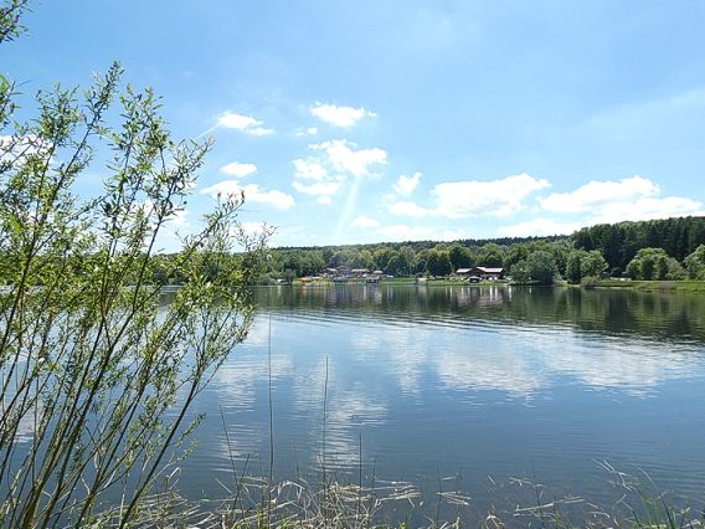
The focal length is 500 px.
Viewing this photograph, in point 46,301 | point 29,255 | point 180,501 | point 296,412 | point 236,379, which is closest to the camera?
point 29,255

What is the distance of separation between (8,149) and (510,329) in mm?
40544

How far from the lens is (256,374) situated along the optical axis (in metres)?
23.5

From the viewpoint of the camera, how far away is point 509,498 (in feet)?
35.8

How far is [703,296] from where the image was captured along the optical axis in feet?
242

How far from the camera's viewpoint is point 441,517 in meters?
9.90

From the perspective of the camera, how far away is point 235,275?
13.8ft

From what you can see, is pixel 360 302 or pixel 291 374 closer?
pixel 291 374

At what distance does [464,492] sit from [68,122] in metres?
10.8

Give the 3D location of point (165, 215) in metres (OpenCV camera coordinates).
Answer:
(-1.30, -0.34, 3.51)

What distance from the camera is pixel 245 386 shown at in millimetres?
21004

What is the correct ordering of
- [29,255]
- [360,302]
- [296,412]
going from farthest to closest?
[360,302], [296,412], [29,255]

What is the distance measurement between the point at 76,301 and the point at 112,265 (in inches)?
31.0

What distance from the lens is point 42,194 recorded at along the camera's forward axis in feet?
10.8

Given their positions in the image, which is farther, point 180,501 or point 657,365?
point 657,365

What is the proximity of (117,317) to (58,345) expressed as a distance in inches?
24.3

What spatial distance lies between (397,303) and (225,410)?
5771 centimetres

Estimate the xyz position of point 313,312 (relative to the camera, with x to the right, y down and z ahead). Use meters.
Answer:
(-4.45, 5.45, 57.43)

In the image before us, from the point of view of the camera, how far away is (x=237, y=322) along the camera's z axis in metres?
4.58

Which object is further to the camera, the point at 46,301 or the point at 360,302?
the point at 360,302

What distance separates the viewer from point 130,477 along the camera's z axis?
38.4ft

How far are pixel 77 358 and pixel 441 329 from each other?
37.9 m

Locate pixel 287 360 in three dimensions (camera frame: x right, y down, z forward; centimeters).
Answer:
(-352, 519, 2721)
